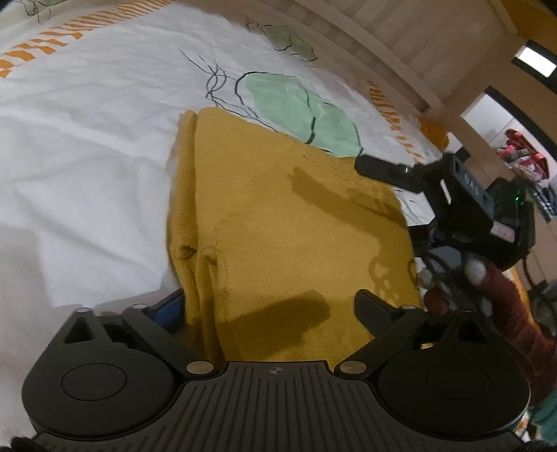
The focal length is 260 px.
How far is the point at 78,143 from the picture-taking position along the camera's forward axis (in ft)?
0.446

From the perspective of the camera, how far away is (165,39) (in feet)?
1.035

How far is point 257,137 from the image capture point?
0.671 feet

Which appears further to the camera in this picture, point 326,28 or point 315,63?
point 326,28

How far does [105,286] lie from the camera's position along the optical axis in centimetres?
10.4

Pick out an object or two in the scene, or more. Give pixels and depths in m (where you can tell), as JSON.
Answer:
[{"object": "mustard knit garment", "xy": [278, 222]}, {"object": "bed sheet", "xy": [87, 146], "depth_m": 0.139}]

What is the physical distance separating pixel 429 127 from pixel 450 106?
0.721 ft

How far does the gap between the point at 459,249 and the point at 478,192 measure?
0.189 ft

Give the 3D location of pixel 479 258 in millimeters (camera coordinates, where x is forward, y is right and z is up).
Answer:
(166, 171, -23)

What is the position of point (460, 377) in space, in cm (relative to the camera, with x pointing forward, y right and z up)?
(4.7, 4.9, -3.9)

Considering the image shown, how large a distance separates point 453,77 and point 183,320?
1565 millimetres

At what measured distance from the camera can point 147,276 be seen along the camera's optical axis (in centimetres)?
12.0

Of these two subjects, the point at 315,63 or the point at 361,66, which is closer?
the point at 315,63

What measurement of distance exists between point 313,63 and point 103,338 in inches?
33.24

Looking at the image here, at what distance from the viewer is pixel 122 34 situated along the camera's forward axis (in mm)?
258

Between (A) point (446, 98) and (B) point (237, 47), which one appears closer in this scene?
(B) point (237, 47)

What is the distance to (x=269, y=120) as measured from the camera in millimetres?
314

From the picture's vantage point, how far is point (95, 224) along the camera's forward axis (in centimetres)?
11.7
